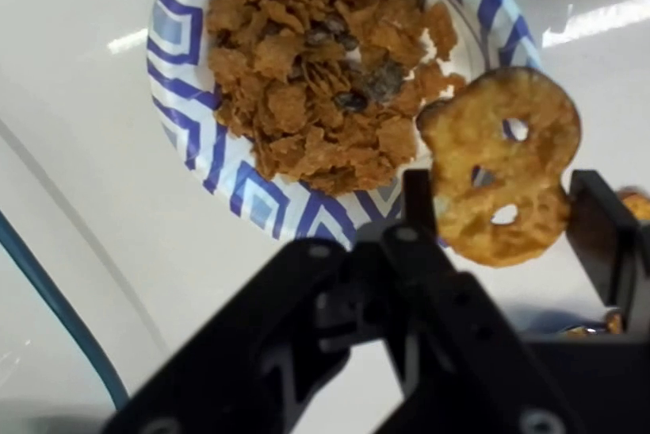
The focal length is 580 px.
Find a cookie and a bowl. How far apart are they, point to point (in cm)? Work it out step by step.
Cookie: pixel (502, 157), depth ≈ 15.8 cm
Bowl: pixel (177, 24), depth ≈ 21.0 cm
Offset across the image ≈ 11.8 cm
Depth offset = 21.0 - 15.8 = 5.2 cm
Total distance = √(offset across the image² + depth offset²) = √(11.8² + 5.2²) = 12.9 cm
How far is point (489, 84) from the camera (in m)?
0.156
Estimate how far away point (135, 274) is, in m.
0.355
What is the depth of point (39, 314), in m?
0.402
